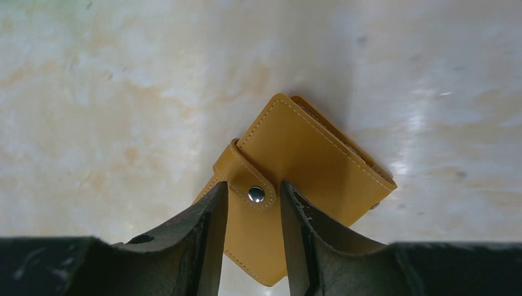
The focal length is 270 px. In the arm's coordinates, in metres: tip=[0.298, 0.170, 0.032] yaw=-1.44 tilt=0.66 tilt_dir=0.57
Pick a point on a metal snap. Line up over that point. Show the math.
Metal snap: at (256, 193)
Going straight down, the gripper lands at: (254, 186)
Error right in the picture ≈ 0.003 m
Error up in the picture ≈ -0.003 m
Picture right, in the arm's axes = (cos(yaw), sin(yaw)) = (cos(-1.44), sin(-1.44)) = (0.130, -0.991)
Picture up, in the arm's axes = (-sin(yaw), cos(yaw)) = (0.991, 0.130)
Move = error right × picture right + error up × picture up = 0.003 × (0.130, -0.991) + (-0.003) × (0.991, 0.130) = (-0.003, -0.003) m
Target = tip + move = (0.298, 0.170) + (-0.003, -0.003) = (0.295, 0.167) m
Length of the move = √((-0.003)² + (-0.003)²) = 0.004 m
Lined up before the move (within 0.02 m)? 0.004 < 0.02, so yes
